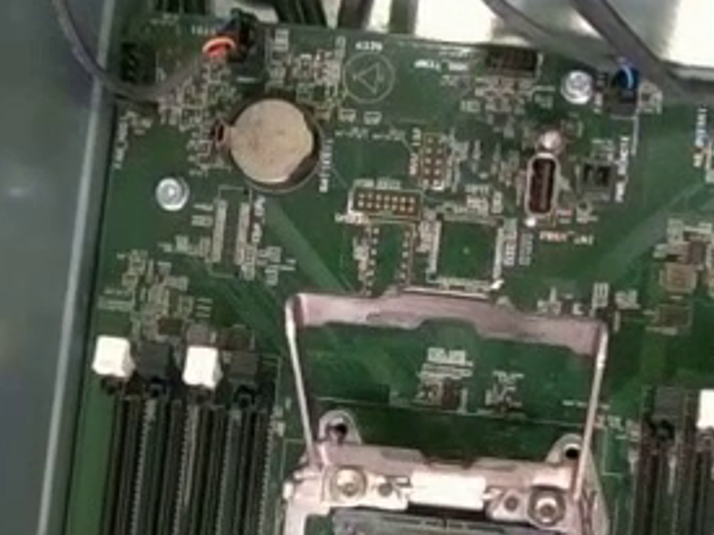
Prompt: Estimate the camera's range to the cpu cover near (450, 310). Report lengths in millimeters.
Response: 241 mm

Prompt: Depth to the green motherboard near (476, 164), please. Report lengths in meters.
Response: 0.247 m

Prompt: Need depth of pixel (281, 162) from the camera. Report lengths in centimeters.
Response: 24.9 cm

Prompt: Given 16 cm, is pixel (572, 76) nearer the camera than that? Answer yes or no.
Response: No

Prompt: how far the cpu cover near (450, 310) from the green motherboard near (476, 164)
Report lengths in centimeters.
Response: 3.6 cm

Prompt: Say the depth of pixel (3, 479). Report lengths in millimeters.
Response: 231 mm

